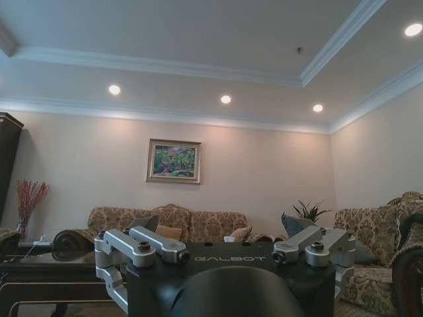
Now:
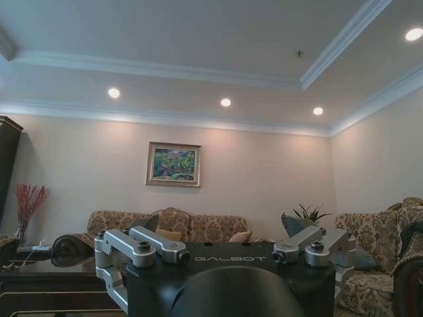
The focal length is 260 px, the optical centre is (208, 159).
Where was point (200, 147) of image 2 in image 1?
[200, 144]
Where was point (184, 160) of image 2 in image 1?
[184, 157]
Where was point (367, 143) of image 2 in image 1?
[367, 140]
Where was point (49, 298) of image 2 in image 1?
[50, 288]
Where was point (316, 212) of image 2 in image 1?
[316, 208]
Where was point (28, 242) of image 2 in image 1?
[28, 237]
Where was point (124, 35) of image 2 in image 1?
[124, 31]
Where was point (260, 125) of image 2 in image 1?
[260, 122]
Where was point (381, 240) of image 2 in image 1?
[380, 234]
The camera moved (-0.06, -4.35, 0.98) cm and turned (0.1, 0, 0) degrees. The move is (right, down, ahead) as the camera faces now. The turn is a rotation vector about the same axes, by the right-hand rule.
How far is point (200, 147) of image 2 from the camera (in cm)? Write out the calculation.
In image 1: (200, 144)
Lens distortion: small
With the camera's turn undone = (200, 144) rotated by (-0.1, 0, 0) degrees = (200, 144)
Disparity in y = 144 - 147 = -3 px, too small to triangulate
Estimated depth ≈ 392.9 cm
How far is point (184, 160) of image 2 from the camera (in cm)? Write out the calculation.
In image 1: (184, 157)
Lens distortion: small
With the camera's turn undone = (184, 157) rotated by (-0.1, 0, 0) degrees = (184, 157)
Disparity in y = 157 - 160 = -3 px, too small to triangulate
Estimated depth ≈ 386.0 cm
